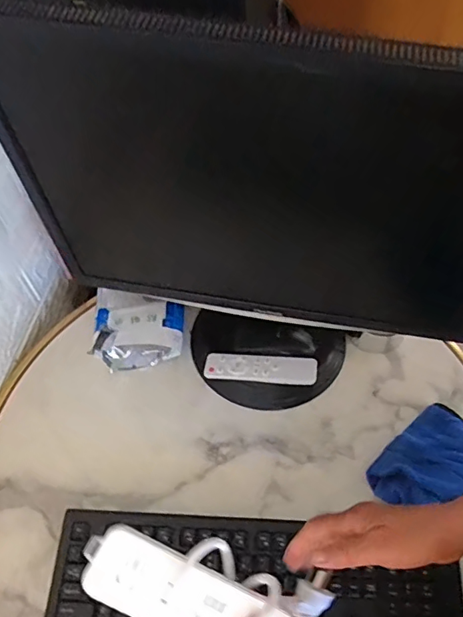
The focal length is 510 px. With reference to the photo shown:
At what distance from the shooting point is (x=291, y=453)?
63.6 centimetres

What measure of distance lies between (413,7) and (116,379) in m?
0.867

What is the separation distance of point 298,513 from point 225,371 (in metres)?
0.201

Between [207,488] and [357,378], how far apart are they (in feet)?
0.838

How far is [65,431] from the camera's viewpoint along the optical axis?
664mm

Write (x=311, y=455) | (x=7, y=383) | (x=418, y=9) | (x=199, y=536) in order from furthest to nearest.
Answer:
(x=418, y=9) > (x=7, y=383) > (x=311, y=455) > (x=199, y=536)

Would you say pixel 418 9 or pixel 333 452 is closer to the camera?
pixel 333 452

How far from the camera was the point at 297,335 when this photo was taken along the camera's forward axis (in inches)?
27.43

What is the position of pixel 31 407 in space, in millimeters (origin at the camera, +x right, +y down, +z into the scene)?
(-266, 138, 689)

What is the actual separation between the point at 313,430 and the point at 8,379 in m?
0.424

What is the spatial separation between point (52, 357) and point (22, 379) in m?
0.049

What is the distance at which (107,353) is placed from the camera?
2.252 feet

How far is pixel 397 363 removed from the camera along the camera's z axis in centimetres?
71.1

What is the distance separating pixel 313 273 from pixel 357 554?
1.051 ft

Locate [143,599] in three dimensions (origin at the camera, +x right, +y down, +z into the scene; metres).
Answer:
(-0.066, 0.219, 0.362)

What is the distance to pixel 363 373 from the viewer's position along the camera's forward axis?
0.703m

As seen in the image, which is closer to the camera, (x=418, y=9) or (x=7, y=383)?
(x=7, y=383)

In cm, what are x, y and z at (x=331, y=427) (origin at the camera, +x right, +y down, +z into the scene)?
(13.3, 16.1, 65.4)

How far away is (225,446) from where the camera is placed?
64.5 cm

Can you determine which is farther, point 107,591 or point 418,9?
point 418,9

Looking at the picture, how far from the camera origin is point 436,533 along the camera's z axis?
0.369 m

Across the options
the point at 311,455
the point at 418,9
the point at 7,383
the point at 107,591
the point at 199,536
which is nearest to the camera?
the point at 107,591

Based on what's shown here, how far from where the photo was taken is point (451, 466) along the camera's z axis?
0.573m
